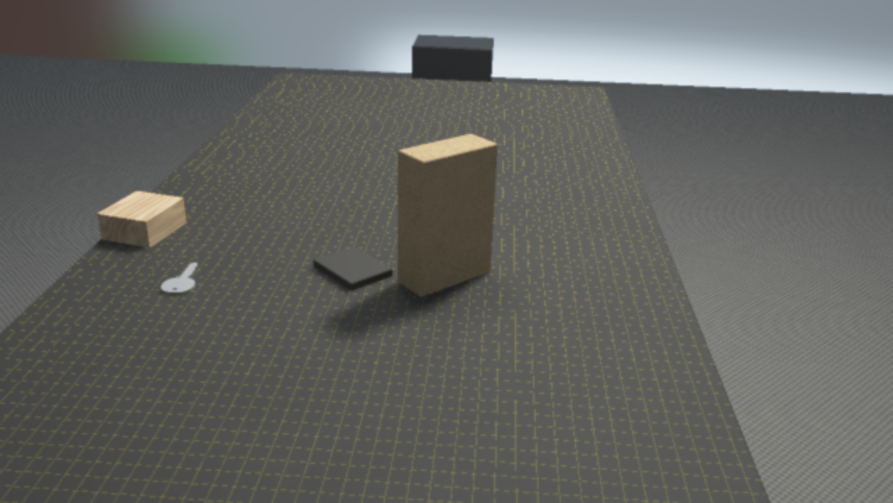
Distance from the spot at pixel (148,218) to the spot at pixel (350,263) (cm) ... 20.0
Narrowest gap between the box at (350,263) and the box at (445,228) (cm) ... 1.1
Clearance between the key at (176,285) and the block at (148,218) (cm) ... 6.1
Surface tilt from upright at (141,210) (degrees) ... 90
